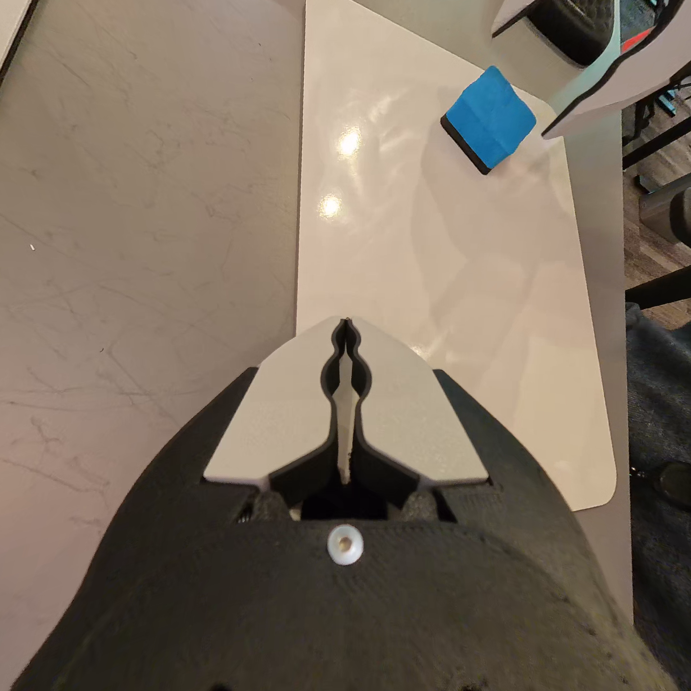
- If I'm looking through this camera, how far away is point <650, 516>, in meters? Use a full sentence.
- From the lens, point <650, 516> is about 0.204 m away.
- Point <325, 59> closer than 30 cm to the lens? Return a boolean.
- True
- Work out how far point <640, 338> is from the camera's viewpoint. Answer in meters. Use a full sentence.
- The distance between the lens and point <640, 338> is 0.250 m.
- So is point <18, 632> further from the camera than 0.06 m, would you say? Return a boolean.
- True
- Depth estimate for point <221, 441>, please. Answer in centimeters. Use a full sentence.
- Point <221, 441> appears at a camera distance of 7.1 cm.
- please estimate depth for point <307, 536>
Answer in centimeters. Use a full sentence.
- From the viewpoint of this photo, point <307, 536> is 5.0 cm away.
